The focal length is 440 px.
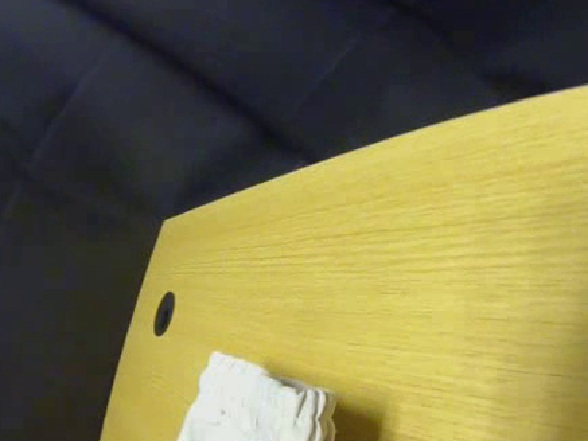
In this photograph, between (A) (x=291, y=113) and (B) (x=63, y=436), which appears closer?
(B) (x=63, y=436)

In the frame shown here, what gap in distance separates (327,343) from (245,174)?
489 mm

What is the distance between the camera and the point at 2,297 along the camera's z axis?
1.535 feet

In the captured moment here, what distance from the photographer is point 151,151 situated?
0.629 metres

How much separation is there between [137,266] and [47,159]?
8.94 inches

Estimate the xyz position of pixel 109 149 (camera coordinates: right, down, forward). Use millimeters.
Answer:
(-271, -125, 592)

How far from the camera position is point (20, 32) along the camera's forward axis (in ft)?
1.509

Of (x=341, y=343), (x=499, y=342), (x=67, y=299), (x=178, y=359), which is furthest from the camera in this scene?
(x=67, y=299)

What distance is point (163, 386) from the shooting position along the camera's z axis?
1.279 ft

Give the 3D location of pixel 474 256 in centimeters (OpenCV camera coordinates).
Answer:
(8.5, 1.7, 18.9)

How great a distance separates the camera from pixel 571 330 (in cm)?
13.2

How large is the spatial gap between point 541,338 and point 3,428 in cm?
61.8

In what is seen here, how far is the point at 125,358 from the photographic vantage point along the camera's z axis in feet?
1.756

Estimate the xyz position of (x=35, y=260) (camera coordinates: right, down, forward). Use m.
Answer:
(-0.353, 0.052, 0.511)

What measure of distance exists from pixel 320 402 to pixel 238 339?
7.13 inches

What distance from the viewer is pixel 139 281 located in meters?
0.607

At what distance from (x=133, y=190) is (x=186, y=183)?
8.8 cm

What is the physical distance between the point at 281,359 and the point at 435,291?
0.119 m

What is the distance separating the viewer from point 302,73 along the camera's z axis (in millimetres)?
587

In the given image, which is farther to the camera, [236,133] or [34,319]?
[236,133]

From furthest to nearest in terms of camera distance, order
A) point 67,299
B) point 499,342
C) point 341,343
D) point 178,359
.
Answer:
1. point 67,299
2. point 178,359
3. point 341,343
4. point 499,342

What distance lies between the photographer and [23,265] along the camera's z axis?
19.61 inches

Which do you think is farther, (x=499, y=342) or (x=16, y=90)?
(x=16, y=90)
